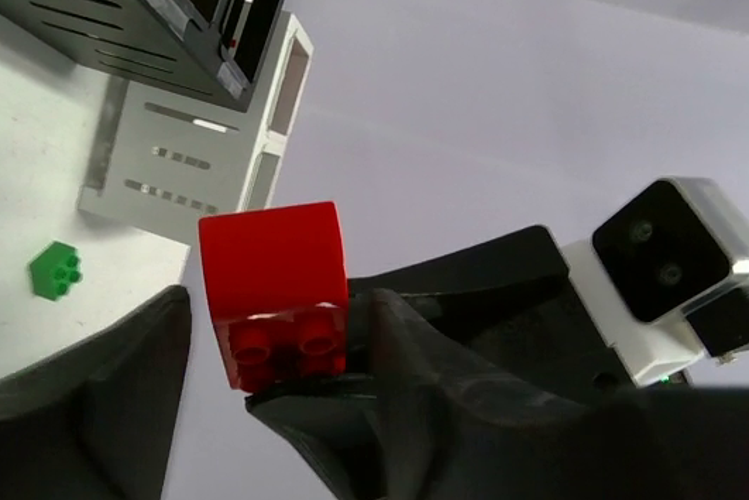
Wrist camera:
1. Check whether the small green brick measures more than 2.7 in from side to side.
1. No
2. Yes
1
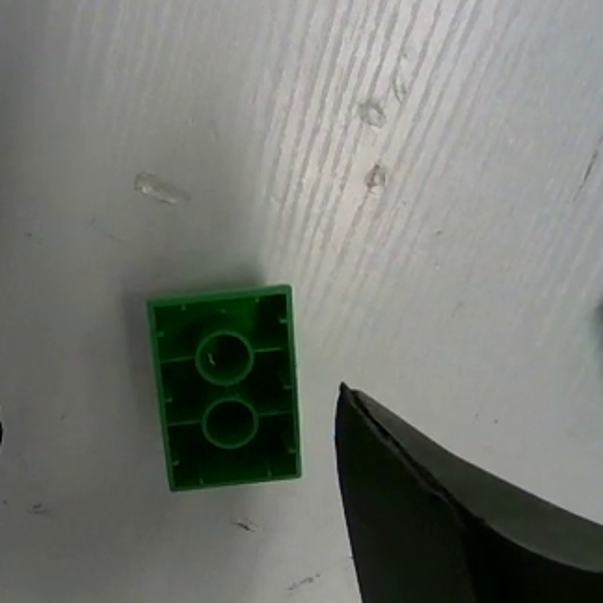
2. Check whether the green brick at column 226, row 343 measures more than 2 in from side to side.
1. Yes
2. No
2
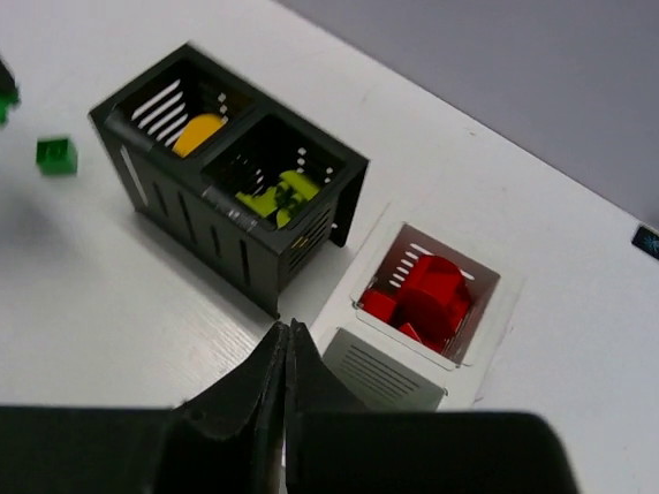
3. Check whether the black box at column 184, row 195 measures more than 5.9 in from side to side.
1. Yes
2. No
1
